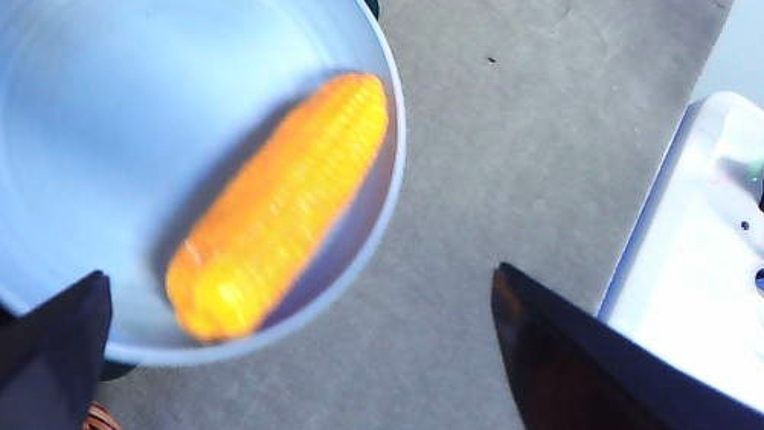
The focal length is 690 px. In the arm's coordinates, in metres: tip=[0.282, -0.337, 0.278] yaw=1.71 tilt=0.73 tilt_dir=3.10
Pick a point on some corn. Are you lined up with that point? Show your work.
Corn: pixel (279, 206)
Where the gripper would land if it went straight down: (238, 341)
Offset right in the picture ≈ 0.015 m
Offset up in the picture ≈ 0.055 m
Picture right, in the arm's axes = (cos(yaw), sin(yaw)) = (cos(1.71), sin(1.71)) = (-0.139, 0.990)
Picture up, in the arm's axes = (-sin(yaw), cos(yaw)) = (-0.990, -0.139)
Move = offset right × picture right + offset up × picture up = 0.015 × (-0.139, 0.990) + 0.055 × (-0.990, -0.139) = (-0.057, 0.007) m
New position = tip + move = (0.282, -0.337) + (-0.057, 0.007) = (0.225, -0.330) m
Distance to move = √((-0.057)² + 0.007²) = 0.057 m
Lined up (within 0.02 m)? 0.057 ≥ 0.02, so no
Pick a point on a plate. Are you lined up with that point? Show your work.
Plate: pixel (95, 104)
Where the gripper would land if it went straight down: (238, 341)
Offset right in the picture ≈ -0.072 m
Offset up in the picture ≈ 0.110 m
Picture right, in the arm's axes = (cos(yaw), sin(yaw)) = (cos(1.71), sin(1.71)) = (-0.139, 0.990)
Picture up, in the arm's axes = (-sin(yaw), cos(yaw)) = (-0.990, -0.139)
Move = offset right × picture right + offset up × picture up = -0.072 × (-0.139, 0.990) + 0.110 × (-0.990, -0.139) = (-0.099, -0.087) m
New position = tip + move = (0.282, -0.337) + (-0.099, -0.087) = (0.183, -0.424) m
Distance to move = √((-0.099)² + (-0.087)²) = 0.132 m
Lined up (within 0.02 m)? 0.132 ≥ 0.02, so no
